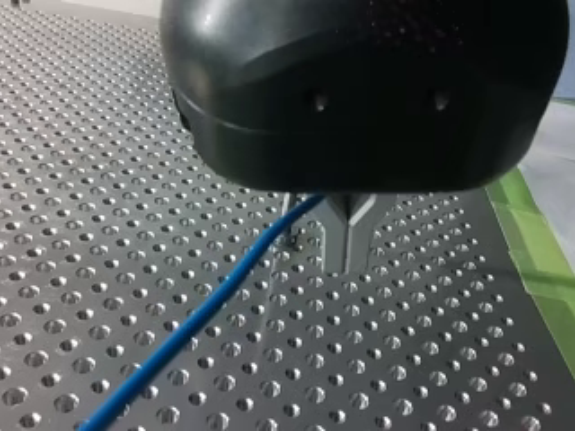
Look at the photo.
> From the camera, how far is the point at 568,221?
42.4 centimetres
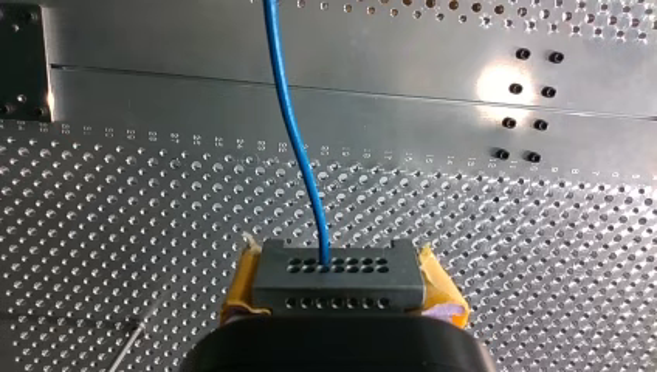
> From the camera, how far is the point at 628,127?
43.5 centimetres
